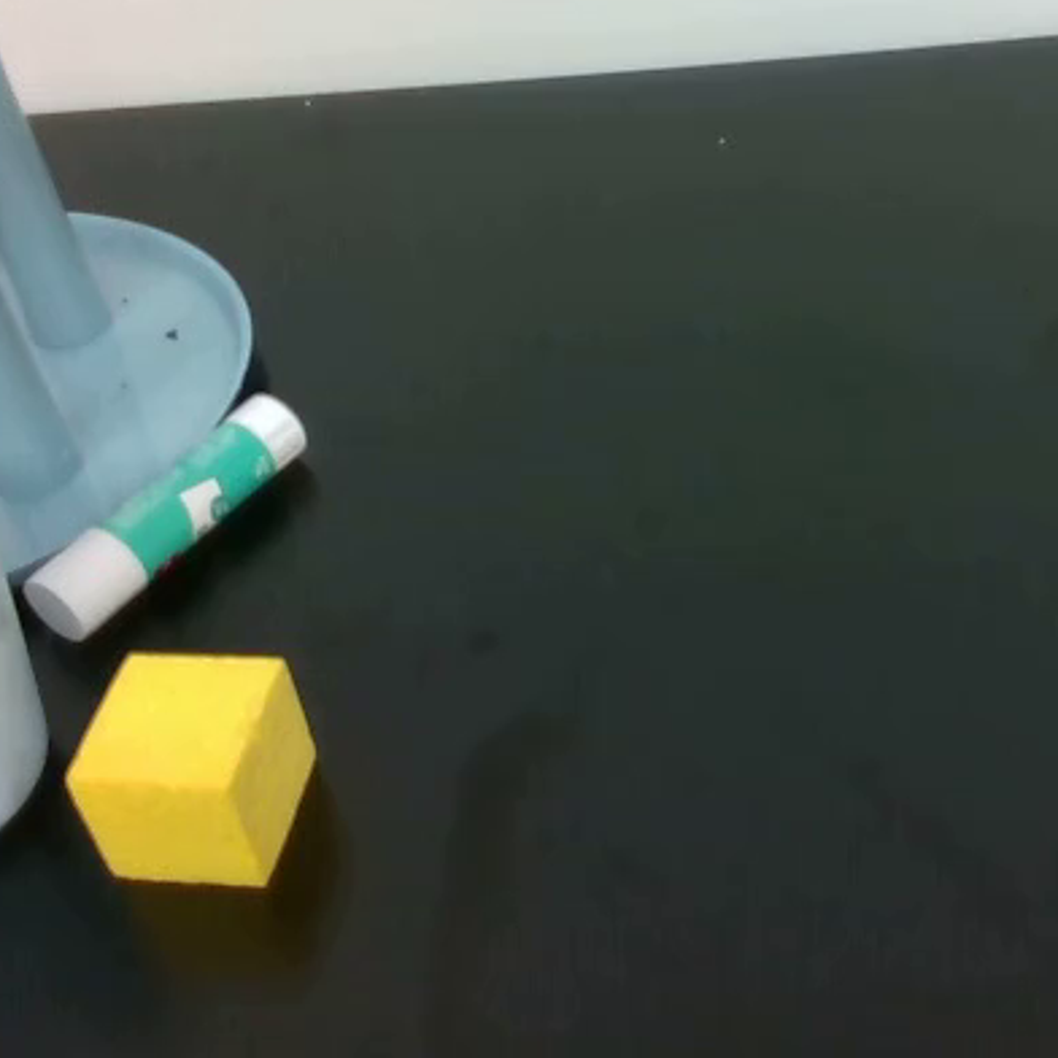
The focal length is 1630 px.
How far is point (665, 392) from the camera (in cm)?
39.5
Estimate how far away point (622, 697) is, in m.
0.326
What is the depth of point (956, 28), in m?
0.521
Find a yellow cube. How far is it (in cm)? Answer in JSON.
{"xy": [195, 767], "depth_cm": 28.7}
